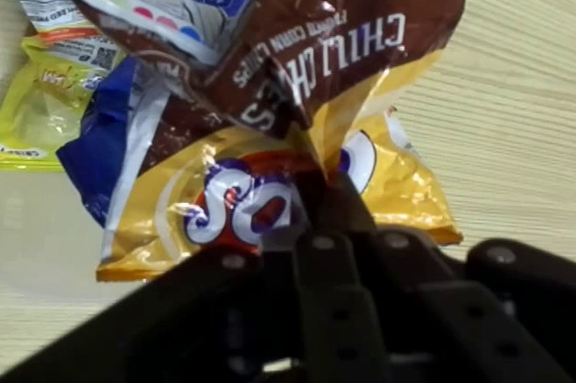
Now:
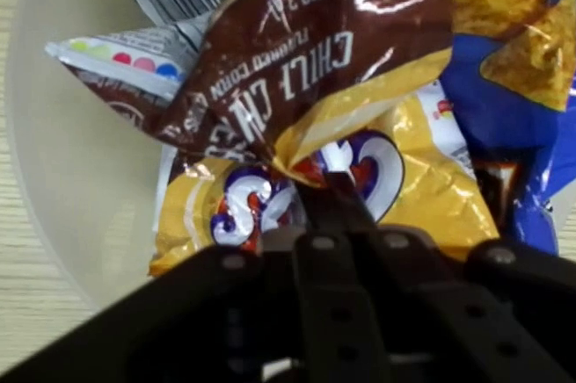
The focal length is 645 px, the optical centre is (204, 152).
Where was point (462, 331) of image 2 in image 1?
on the gripper
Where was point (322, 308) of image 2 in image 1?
on the gripper
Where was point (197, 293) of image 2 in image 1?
on the gripper
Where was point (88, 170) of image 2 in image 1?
out of view
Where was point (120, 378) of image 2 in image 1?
on the gripper
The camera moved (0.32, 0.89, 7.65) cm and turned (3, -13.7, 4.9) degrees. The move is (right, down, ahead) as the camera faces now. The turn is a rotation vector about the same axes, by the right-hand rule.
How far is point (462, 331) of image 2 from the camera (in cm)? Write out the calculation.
In image 1: it moves with the camera, so can't triangulate
Depth by eye ≈ 9.4 cm
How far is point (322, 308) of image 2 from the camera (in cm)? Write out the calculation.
In image 1: it moves with the camera, so can't triangulate
Depth by eye ≈ 10.0 cm
